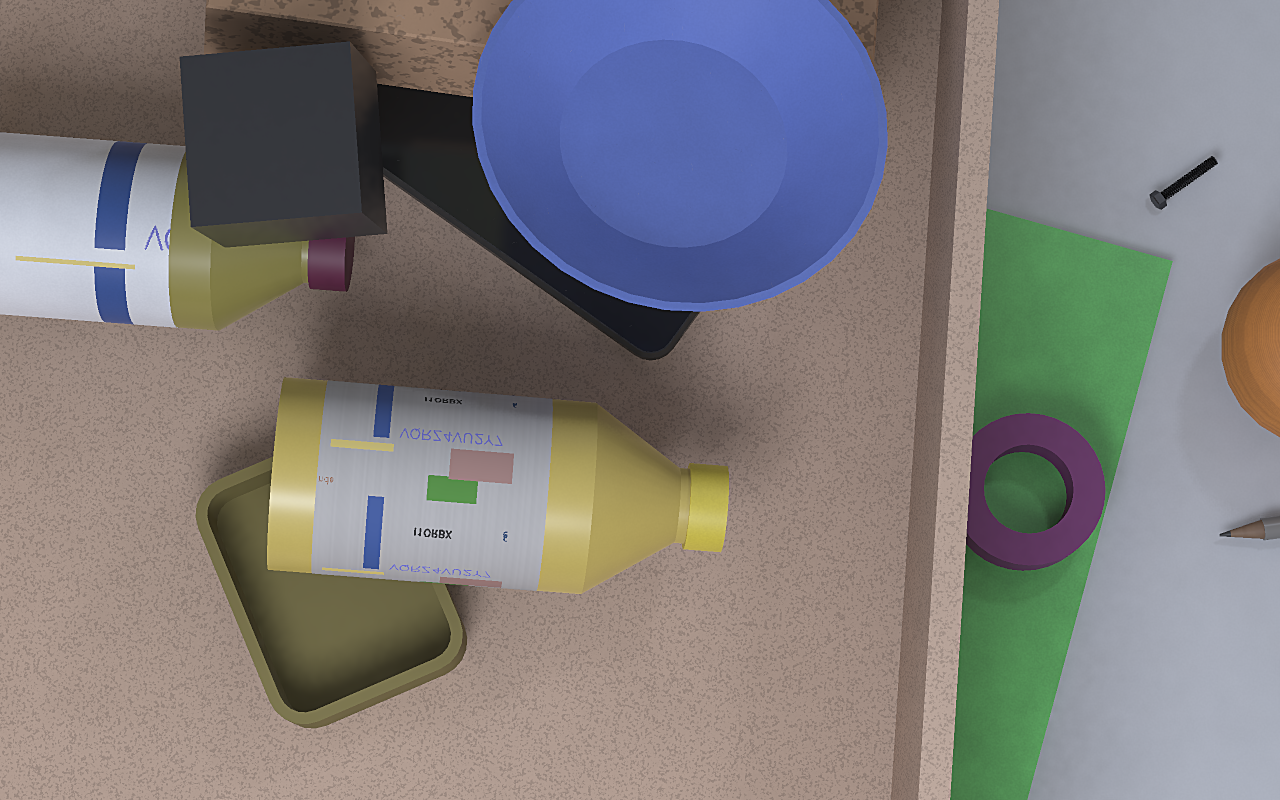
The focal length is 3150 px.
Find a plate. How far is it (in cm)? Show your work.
Location: (681, 142)
Edge pixels: (478, 156), (885, 156)
Apparent span = 885 − 478 = 407 px
Actual span ≈ 13.7 cm
Distance = focal length × actual span / apparent span = 3150 × 13.7 / 407 = 106.0 cm
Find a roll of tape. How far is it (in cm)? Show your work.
Location: (1075, 478)
Edge pixels: (1032, 569), (1041, 414)
Apparent span = √((1041 − 1032)² + (569 − 414)²) = 155 px
Actual span ≈ 5.6 cm
Distance = focal length × actual span / apparent span = 3150 × 5.6 / 155 = 113.8 cm
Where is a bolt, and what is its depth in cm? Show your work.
Location: (1181, 183)
Edge pixels: (1153, 203), (1216, 161)
Apparent span = √((1216 − 1153)² + (203 − 161)²) = 76 px
Actual span ≈ 2.8 cm
Distance = focal length × actual span / apparent span = 3150 × 2.8 / 76 = 116.1 cm
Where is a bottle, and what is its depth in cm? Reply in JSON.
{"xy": [133, 241], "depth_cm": 109.2}
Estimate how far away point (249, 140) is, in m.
1.039
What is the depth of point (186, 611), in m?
1.136
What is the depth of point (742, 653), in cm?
113.3
